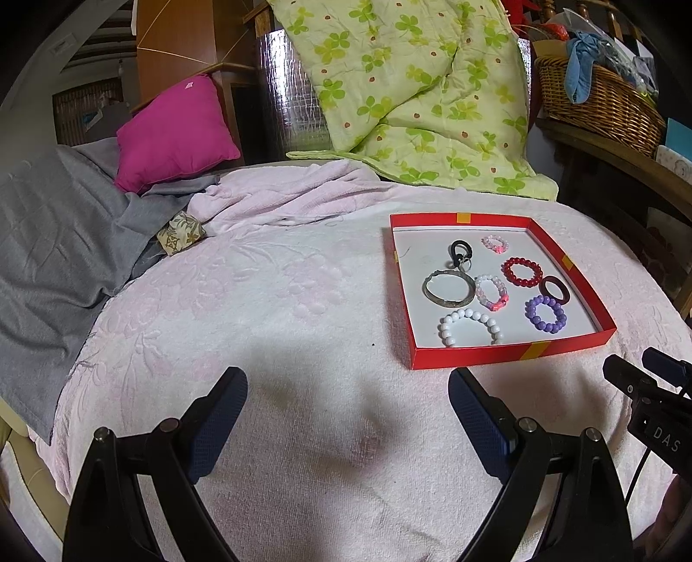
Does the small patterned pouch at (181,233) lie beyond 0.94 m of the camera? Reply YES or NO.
NO
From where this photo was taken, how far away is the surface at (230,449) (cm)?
approximately 18.3 cm
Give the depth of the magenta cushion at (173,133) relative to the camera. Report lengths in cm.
approximately 51.4 cm
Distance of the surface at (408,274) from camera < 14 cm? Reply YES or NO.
NO
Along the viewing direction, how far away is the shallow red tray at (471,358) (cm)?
approximately 21.5 cm
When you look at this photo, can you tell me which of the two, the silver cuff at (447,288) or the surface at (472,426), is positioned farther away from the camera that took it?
the silver cuff at (447,288)
